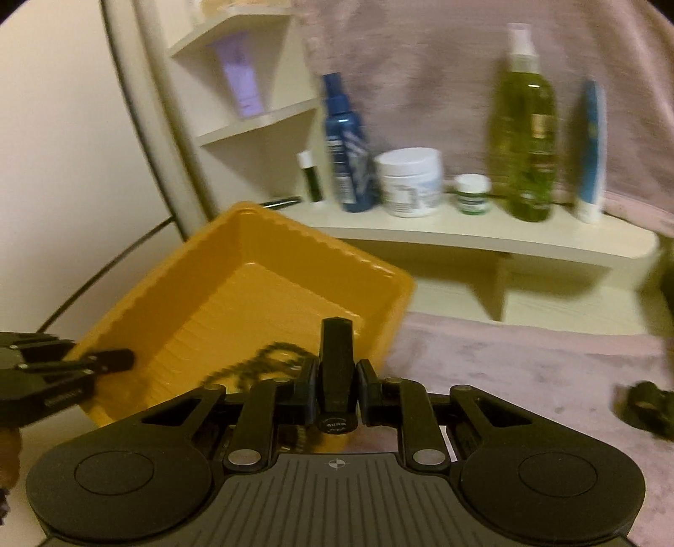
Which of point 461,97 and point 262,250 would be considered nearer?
point 461,97

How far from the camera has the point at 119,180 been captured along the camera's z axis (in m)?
0.427

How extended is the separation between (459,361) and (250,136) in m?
0.384

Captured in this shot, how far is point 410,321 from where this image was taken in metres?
0.319

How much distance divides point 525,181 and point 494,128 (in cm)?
6.6

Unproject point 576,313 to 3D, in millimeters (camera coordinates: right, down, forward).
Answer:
(264, 28, 269)

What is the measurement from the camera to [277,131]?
0.385m

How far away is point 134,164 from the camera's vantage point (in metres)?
0.445

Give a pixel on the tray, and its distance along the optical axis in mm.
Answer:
(236, 285), 333 mm

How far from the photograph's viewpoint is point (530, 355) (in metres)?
0.245

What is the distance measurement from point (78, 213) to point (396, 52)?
0.502m

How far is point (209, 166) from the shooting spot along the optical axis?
35.7 centimetres

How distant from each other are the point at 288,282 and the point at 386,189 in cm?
14.7

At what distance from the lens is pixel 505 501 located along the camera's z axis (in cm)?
3.9

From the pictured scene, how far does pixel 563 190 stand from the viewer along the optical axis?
0.240 m

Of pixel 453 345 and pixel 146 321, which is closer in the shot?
pixel 146 321

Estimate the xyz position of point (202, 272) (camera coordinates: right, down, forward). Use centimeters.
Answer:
(-13.3, -1.5, 30.0)

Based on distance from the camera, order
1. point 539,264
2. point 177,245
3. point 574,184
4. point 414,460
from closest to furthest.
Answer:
point 414,460
point 574,184
point 539,264
point 177,245
